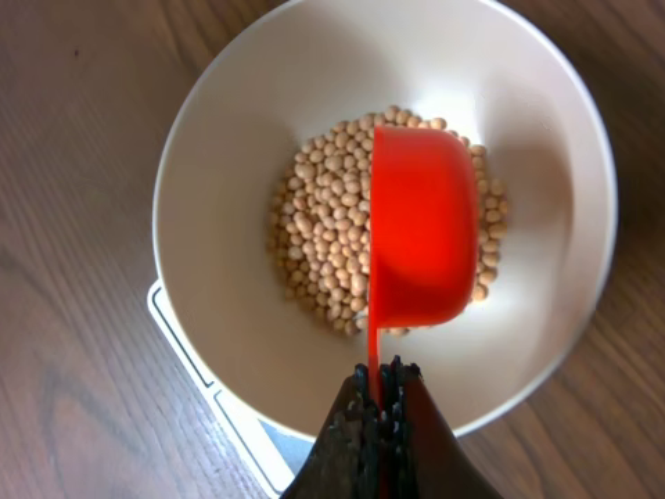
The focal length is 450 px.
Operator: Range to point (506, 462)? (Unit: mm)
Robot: 227 millimeters
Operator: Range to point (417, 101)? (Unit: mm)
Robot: 208 millimeters
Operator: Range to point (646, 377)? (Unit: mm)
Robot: 208 millimeters
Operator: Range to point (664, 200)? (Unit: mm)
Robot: 209 millimeters
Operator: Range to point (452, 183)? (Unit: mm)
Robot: 107 millimeters
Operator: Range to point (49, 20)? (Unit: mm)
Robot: 346 millimeters
